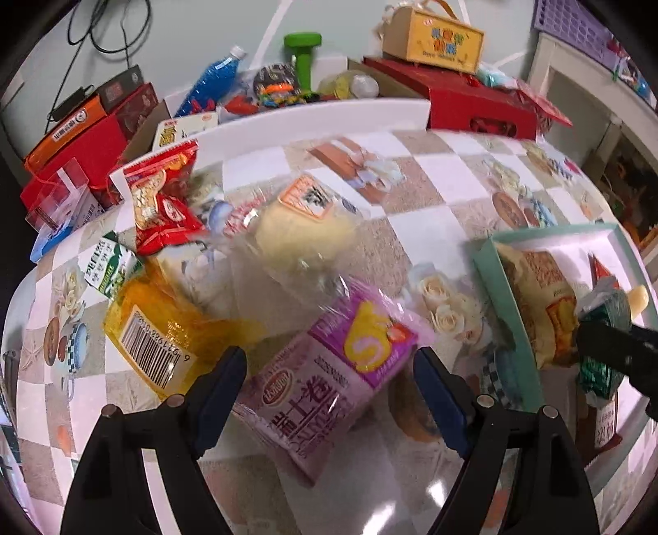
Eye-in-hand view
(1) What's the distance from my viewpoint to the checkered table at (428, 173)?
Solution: About 215 mm.
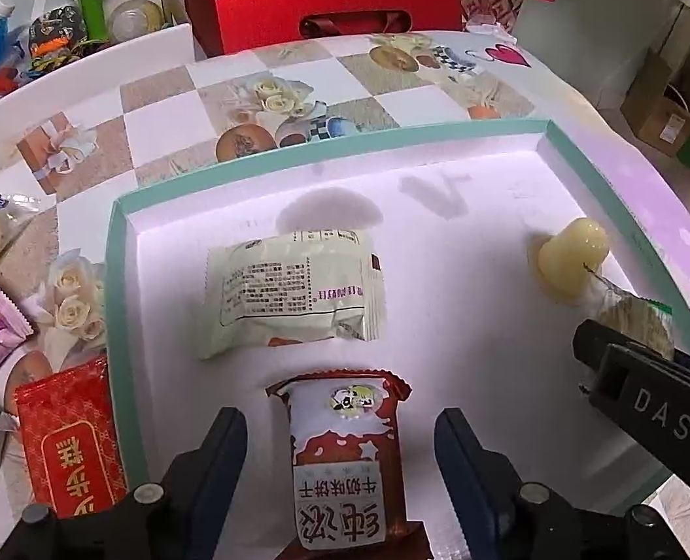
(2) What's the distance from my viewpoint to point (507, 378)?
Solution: About 179 mm.
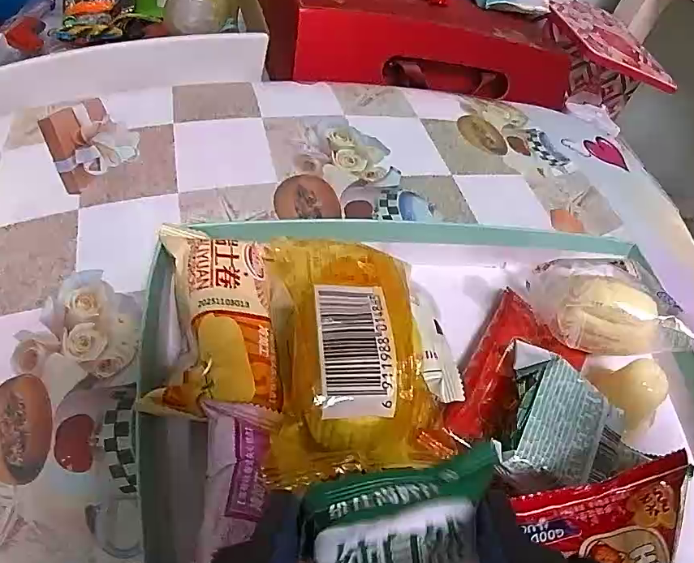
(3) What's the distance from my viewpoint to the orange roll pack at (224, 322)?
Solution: About 189 mm.
